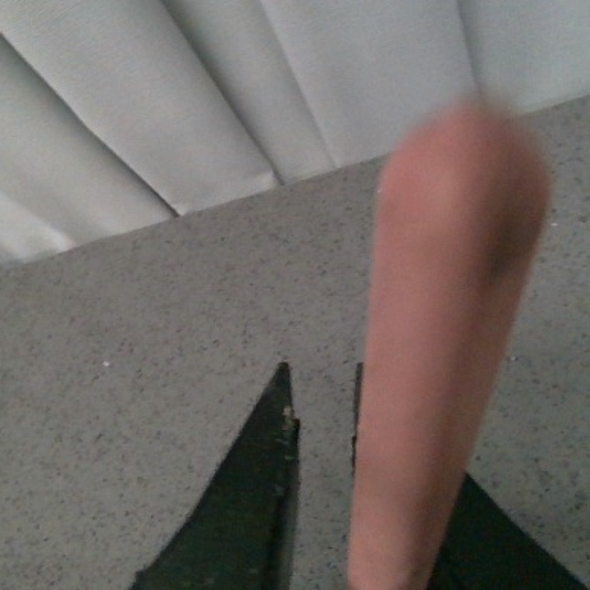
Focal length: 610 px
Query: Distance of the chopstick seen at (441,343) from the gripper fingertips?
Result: 58 mm.
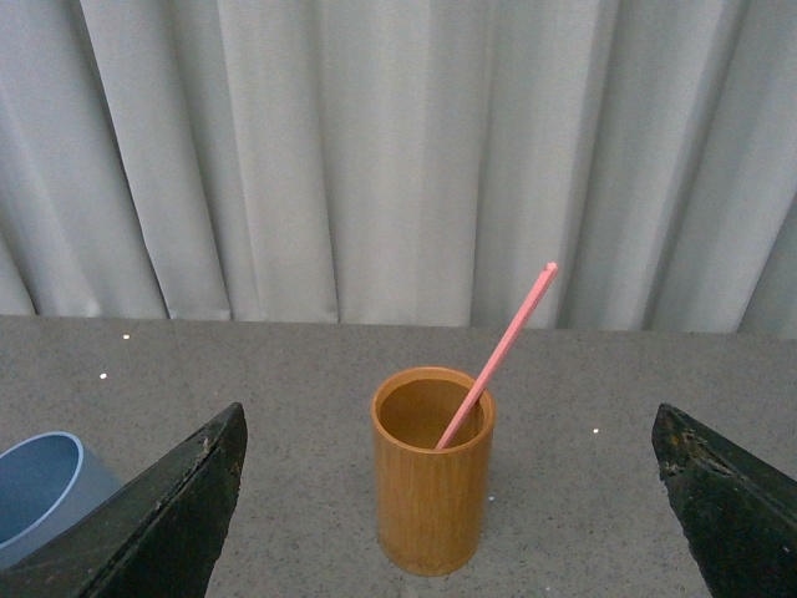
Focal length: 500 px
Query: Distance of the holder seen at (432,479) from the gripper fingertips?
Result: 217 mm.
